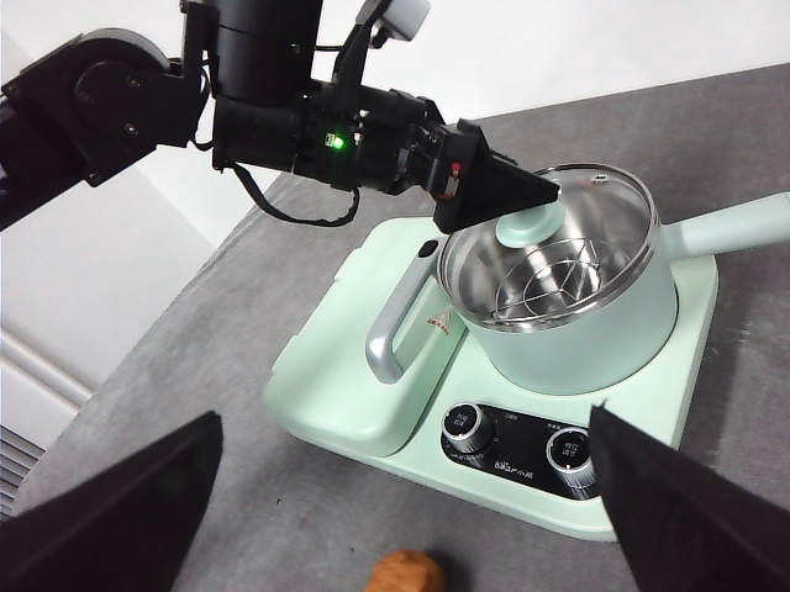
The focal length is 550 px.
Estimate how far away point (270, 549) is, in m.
0.513
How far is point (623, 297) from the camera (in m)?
0.347
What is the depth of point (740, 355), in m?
0.422
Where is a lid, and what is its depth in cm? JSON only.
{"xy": [536, 286], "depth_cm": 39.1}
